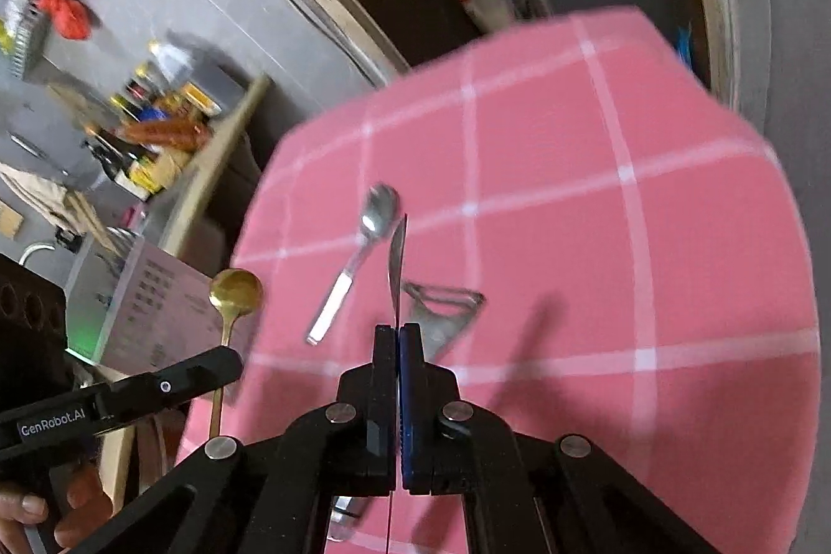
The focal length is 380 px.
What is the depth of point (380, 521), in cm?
16.4
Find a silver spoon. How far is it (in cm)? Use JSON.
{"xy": [380, 210], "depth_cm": 27.8}
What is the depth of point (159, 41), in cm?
63.6
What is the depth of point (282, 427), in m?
0.250
